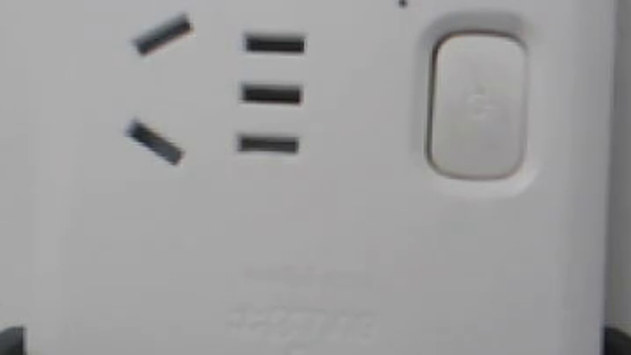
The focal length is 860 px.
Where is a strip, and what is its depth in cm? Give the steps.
Pixel: (310, 253)
Opposite edges: (73, 150), (607, 173)
Size in pixels = √((607 - 73)² + (173 - 150)²) = 534 px
Actual size ≈ 6.5 cm
Distance = focal length × actual size / size in pixels = 860 × 6.5 / 534 = 10.5 cm
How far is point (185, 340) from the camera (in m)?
0.10
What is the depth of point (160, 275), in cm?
10.4
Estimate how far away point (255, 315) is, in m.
0.10
